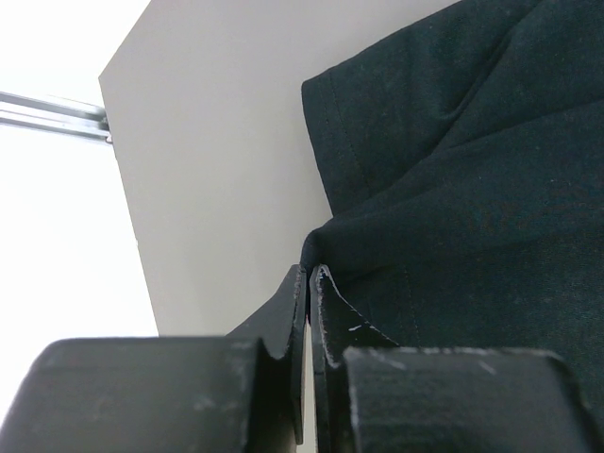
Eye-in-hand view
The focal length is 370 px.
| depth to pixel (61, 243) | 333 millimetres |
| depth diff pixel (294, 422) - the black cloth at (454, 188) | -77 millimetres |
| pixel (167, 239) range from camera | 288 millimetres |
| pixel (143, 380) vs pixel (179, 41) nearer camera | pixel (143, 380) |
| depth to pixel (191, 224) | 269 millimetres |
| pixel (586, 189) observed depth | 126 millimetres |
